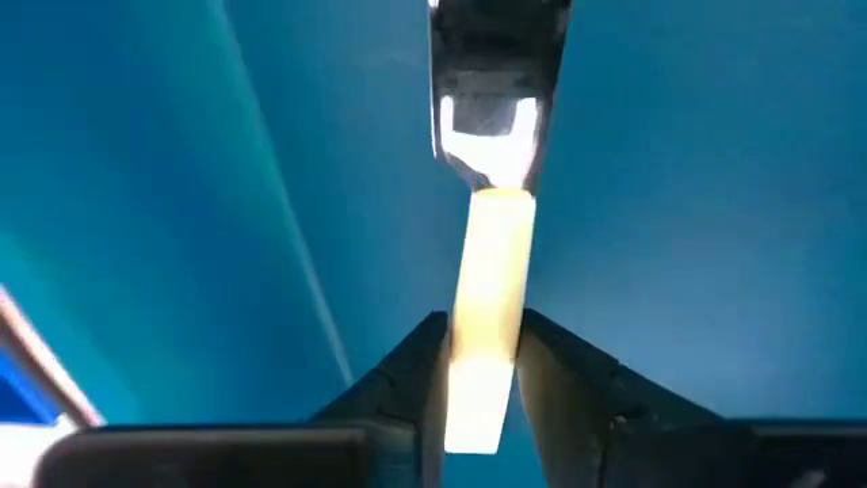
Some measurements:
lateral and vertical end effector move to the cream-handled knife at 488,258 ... 1 mm right and 21 mm up
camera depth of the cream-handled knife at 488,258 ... 95 mm
